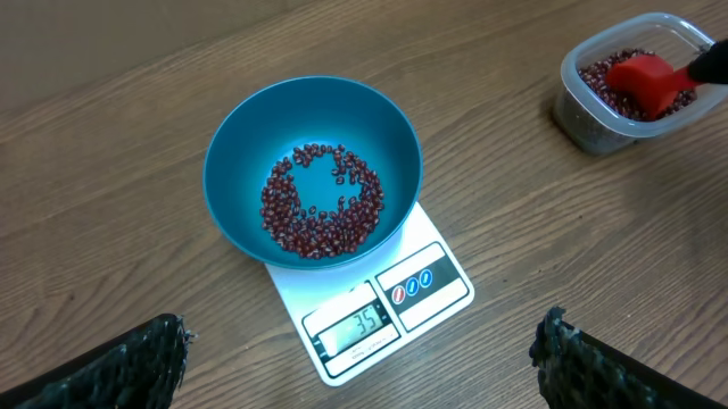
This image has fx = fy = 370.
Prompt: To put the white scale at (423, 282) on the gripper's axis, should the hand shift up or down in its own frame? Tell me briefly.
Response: Shift down.

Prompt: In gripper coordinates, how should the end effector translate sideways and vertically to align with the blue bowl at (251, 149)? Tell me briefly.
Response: Move 10.1 cm left and 2.8 cm down.

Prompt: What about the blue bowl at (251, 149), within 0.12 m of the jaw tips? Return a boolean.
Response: false

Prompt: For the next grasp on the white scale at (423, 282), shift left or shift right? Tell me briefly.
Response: The white scale at (423, 282) lies to the gripper's right.

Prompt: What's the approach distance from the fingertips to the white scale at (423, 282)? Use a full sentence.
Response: In the gripper's forward direction, the gap from the tips to the white scale at (423, 282) measures 19.4 cm.

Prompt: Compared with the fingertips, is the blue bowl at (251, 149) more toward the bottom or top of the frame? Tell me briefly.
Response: The blue bowl at (251, 149) is closer to the top edge than the fingertips.

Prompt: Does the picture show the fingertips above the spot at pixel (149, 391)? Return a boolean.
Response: True.

